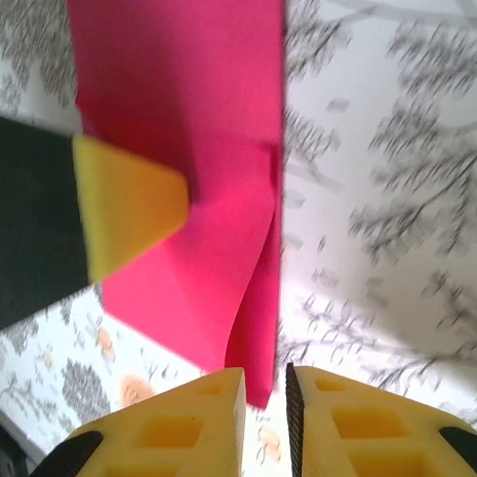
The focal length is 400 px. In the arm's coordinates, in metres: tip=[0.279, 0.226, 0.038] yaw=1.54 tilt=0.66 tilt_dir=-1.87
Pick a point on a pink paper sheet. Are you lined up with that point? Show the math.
Pink paper sheet: at (180, 65)
Going straight down, the gripper lands at: (325, 333)
Offset right in the image ≈ -0.049 m
Offset up in the image ≈ 0.076 m
Image right, in the arm's axes = (cos(yaw), sin(yaw)) = (cos(1.54), sin(1.54)) = (0.031, 1.000)
Image up, in the arm's axes = (-sin(yaw), cos(yaw)) = (-1.000, 0.031)
Move = offset right × image right + offset up × image up = -0.049 × (0.031, 1.000) + 0.076 × (-1.000, 0.031) = (-0.078, -0.047) m
Goal = tip + move = (0.279, 0.226) + (-0.078, -0.047) = (0.201, 0.179) m
Length of the move = √((-0.078)² + (-0.047)²) = 0.091 m
Lined up (within 0.02 m)? 0.091 ≥ 0.02, so no
